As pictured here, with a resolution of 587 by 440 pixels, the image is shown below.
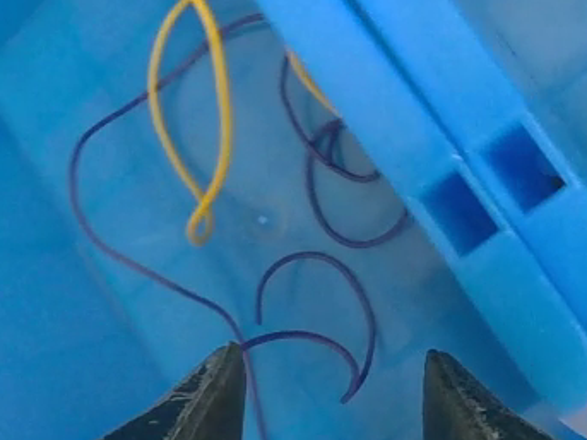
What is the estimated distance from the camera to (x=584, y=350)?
3.83 inches

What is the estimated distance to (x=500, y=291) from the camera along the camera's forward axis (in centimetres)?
10.2

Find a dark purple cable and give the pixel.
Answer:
(319, 255)

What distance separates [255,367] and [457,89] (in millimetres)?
157

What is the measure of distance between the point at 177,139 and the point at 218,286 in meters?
0.051

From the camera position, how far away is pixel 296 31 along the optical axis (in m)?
0.114

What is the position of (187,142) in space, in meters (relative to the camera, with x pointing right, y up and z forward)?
(-0.035, 0.025, 0.250)

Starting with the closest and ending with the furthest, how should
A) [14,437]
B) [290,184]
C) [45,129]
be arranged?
[14,437] → [290,184] → [45,129]

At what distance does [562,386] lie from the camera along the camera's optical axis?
0.099 meters

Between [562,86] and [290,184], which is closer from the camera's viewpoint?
[562,86]

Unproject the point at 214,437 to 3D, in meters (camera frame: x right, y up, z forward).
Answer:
(-0.012, -0.032, 0.109)

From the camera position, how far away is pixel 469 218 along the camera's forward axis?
0.353 ft

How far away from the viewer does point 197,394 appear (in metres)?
0.111

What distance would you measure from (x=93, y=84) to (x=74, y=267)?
0.064 meters

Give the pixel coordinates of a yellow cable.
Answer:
(197,225)

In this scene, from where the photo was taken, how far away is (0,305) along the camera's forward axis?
0.724 feet

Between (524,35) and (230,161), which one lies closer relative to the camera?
(524,35)

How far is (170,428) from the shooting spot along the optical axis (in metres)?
0.098

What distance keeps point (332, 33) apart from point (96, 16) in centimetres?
17.2
